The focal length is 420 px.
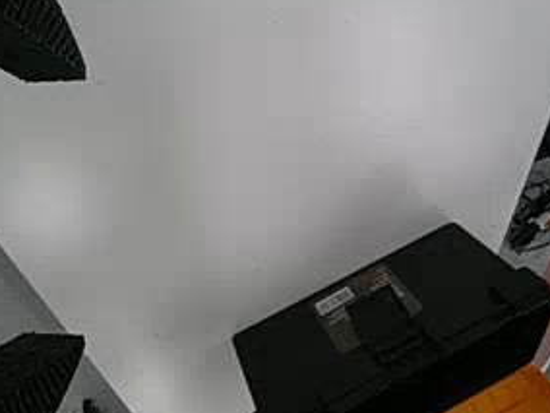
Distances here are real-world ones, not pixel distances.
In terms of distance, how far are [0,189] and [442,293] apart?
0.459 m

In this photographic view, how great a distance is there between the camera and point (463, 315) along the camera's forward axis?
472mm

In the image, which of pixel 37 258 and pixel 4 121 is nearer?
pixel 4 121

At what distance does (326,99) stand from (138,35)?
16.8 cm

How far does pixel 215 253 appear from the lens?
0.432 meters

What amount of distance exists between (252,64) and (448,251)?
14.04 inches

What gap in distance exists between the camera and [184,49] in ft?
0.970

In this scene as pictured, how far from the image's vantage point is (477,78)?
432 mm

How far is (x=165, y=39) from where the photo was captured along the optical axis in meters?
0.286

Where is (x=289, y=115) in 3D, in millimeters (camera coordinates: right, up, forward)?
(12, 79, 367)

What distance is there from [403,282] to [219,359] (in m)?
0.258

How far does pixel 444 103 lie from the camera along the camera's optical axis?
43.6 cm

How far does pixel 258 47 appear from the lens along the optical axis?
0.318m

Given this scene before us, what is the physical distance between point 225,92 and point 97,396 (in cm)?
183.7

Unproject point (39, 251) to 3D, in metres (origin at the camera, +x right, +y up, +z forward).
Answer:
(-0.202, -0.038, 0.345)

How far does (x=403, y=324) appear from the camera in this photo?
0.472 m

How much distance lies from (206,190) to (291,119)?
0.325 ft

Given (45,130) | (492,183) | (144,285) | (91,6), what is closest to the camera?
(91,6)

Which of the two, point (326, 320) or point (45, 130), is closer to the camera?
point (45, 130)

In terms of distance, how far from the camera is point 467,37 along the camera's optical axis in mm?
395

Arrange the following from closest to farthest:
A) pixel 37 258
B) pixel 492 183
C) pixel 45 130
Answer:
1. pixel 45 130
2. pixel 37 258
3. pixel 492 183

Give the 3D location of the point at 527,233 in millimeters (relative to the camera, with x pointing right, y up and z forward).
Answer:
(1314, -142, 2282)

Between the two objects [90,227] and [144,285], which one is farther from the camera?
[144,285]
